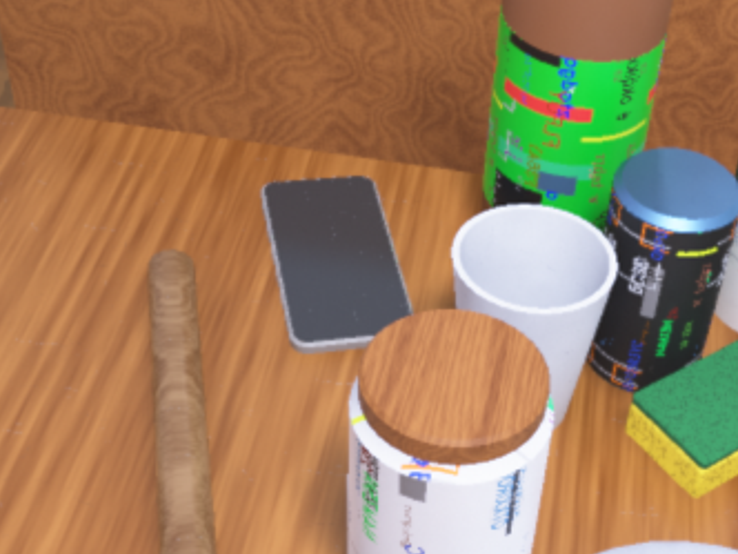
Which is at a greater distance from the camera, the point at (461, 510) or the point at (178, 541)? -> point at (178, 541)
Estimate the true distance between the point at (674, 239) and the point at (514, 228). In meters, please. Number only. -> 0.083
Which has the larger distance to the camera, the point at (34, 170) or the point at (514, 228)? -> point at (34, 170)
